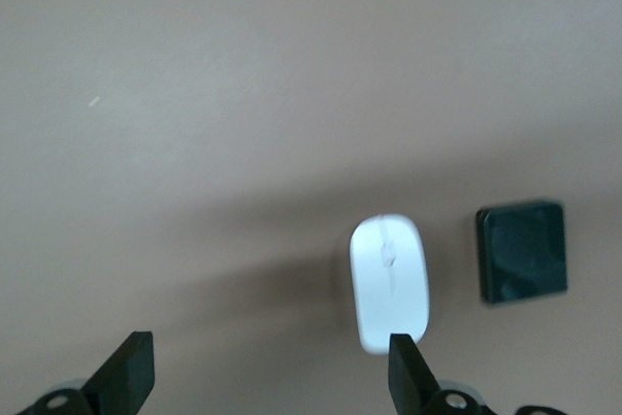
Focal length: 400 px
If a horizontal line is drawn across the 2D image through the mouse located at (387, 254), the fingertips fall below it.
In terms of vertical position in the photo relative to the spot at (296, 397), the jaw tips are further up.
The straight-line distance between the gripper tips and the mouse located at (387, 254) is 16.8 cm.
